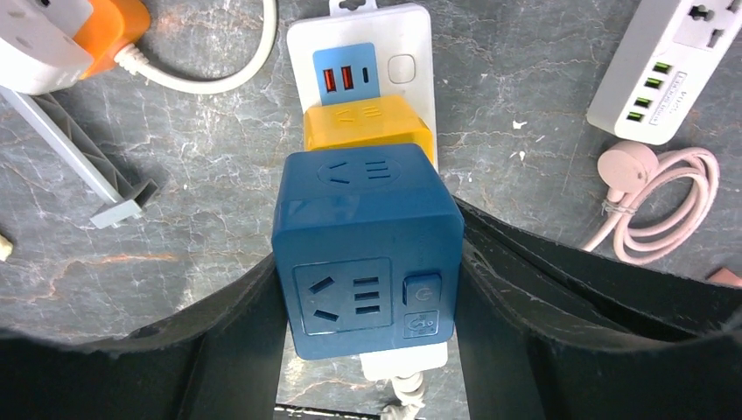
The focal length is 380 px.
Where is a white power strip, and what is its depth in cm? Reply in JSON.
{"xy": [681, 32], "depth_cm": 22.2}
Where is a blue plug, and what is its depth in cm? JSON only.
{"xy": [369, 220], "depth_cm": 11.1}
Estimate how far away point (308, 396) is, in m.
0.399
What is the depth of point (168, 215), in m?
0.274
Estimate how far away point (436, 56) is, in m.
0.241
